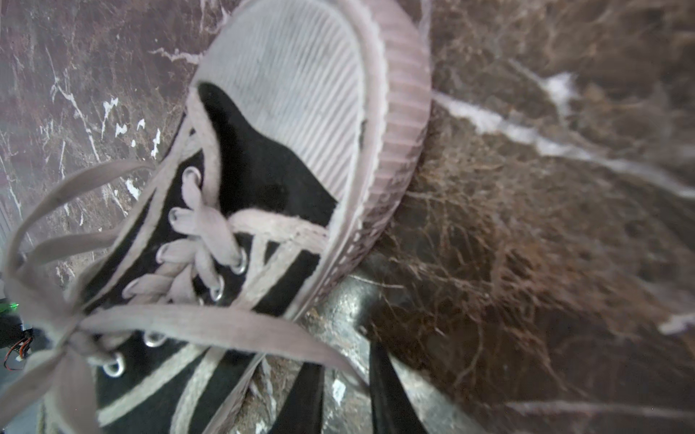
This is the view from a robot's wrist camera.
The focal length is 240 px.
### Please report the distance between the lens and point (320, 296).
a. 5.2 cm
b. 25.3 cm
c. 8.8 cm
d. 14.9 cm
c. 8.8 cm

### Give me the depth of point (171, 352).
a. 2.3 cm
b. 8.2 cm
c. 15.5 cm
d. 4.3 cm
b. 8.2 cm

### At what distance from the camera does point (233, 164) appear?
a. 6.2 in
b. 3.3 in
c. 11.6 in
b. 3.3 in

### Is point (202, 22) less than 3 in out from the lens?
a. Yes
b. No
b. No

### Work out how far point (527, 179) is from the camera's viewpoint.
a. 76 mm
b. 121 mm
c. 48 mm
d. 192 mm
a. 76 mm

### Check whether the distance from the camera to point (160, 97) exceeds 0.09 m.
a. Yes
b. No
a. Yes

